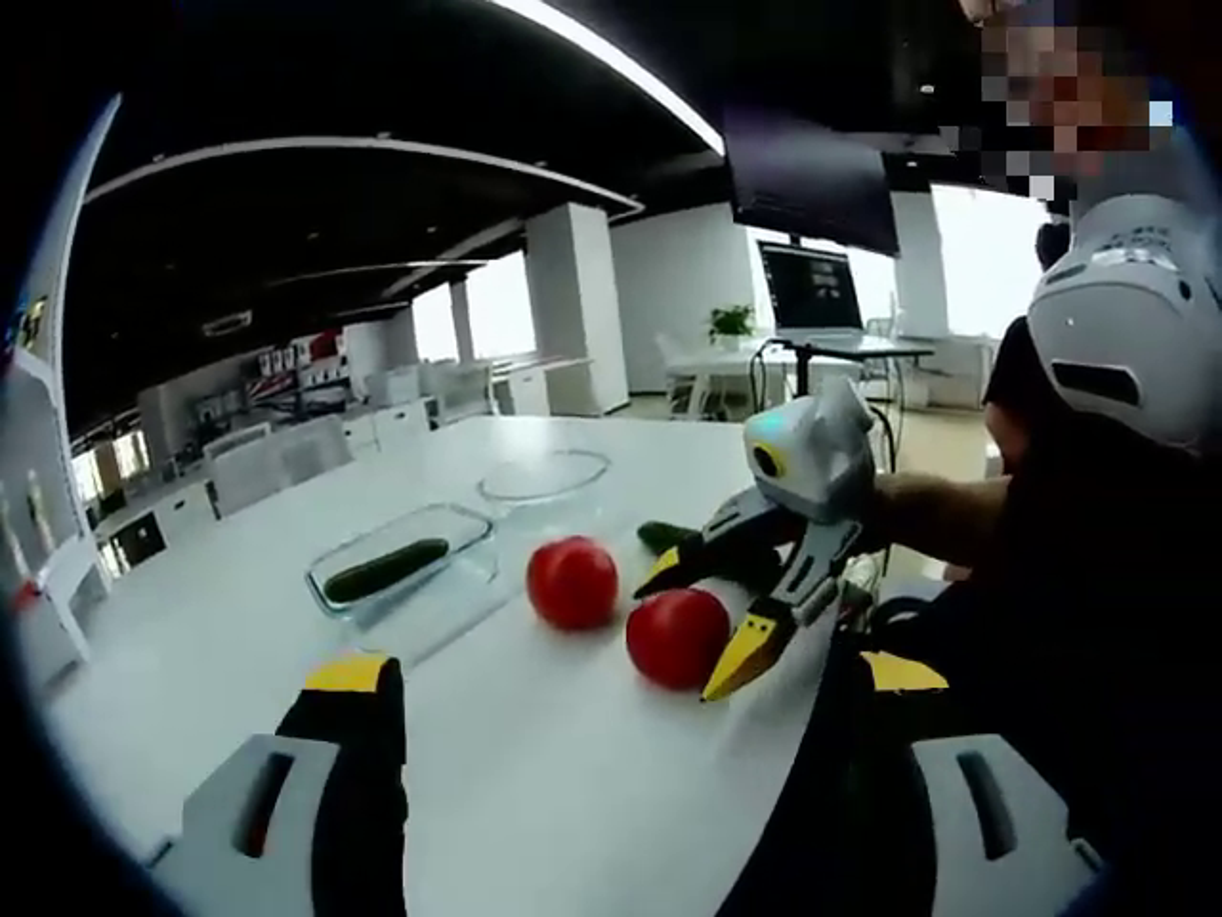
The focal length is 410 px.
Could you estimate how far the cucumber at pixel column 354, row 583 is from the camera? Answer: About 30.8 cm.
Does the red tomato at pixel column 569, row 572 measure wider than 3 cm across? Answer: Yes.
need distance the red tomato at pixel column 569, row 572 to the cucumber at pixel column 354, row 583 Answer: 21.7 cm or so.
